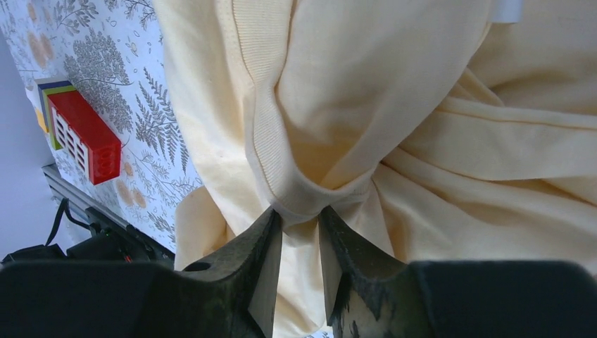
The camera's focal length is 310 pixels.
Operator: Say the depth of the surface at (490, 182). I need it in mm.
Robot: 107 mm
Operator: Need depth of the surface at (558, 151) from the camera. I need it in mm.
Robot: 90 mm
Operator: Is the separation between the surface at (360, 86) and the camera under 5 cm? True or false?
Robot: False
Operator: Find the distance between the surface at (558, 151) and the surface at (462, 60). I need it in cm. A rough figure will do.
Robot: 4 cm
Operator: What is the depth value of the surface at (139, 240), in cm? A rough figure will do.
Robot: 43 cm
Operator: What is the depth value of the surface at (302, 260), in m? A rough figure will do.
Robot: 0.17 m
